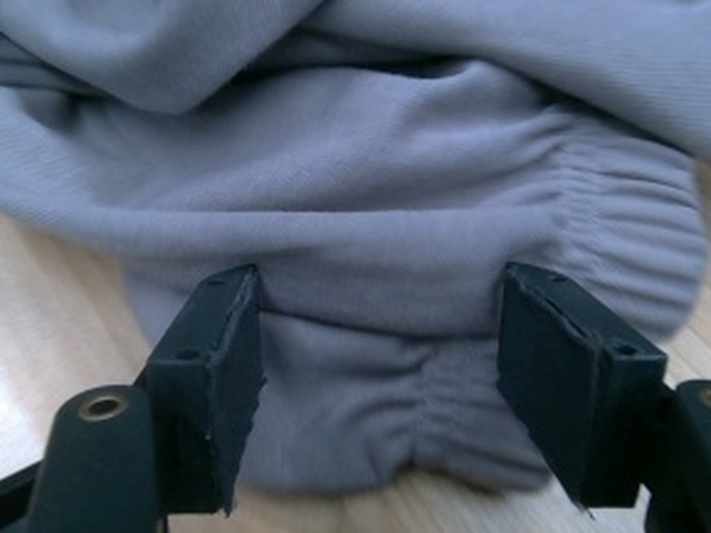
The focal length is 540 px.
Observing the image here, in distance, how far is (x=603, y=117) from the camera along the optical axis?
5.05 inches

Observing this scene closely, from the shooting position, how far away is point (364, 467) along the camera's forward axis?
97 mm

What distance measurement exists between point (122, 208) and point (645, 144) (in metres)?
0.116

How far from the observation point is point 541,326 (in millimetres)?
85

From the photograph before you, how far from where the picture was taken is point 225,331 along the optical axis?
0.077 meters

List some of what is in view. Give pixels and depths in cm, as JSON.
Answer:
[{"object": "cloth", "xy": [457, 388], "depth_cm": 10.2}]

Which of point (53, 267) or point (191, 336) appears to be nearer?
point (191, 336)

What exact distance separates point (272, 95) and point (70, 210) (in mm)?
52

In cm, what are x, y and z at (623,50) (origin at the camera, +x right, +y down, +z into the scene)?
(5.8, -4.7, 11.9)

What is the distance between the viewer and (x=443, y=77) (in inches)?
4.95

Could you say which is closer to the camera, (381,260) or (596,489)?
(596,489)

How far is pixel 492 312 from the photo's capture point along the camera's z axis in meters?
0.104

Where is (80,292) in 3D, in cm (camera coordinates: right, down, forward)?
(-6.7, 0.6, 12.8)

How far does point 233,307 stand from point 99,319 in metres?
0.054

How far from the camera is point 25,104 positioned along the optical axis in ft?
0.390

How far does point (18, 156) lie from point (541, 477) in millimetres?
124

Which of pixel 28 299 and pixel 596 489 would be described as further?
pixel 28 299

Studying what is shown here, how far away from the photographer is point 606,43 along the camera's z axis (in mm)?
119
